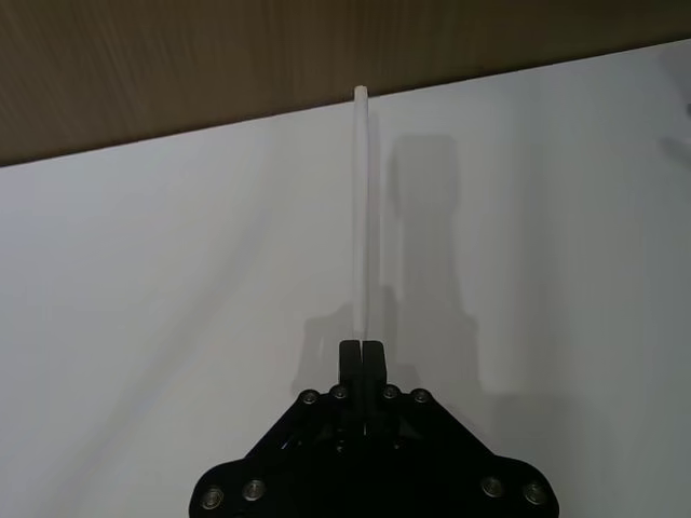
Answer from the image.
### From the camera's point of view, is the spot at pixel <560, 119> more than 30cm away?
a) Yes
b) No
a) Yes

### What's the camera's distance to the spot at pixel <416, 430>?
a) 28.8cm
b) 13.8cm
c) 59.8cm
b) 13.8cm

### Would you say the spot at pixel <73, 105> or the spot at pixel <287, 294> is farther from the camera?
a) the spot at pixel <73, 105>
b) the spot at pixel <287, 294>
a) the spot at pixel <73, 105>

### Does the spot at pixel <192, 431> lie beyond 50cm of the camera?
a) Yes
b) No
b) No

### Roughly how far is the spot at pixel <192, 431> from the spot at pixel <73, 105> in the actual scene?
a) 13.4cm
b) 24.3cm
b) 24.3cm

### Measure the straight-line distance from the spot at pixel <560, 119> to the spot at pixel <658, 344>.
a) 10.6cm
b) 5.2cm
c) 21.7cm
c) 21.7cm

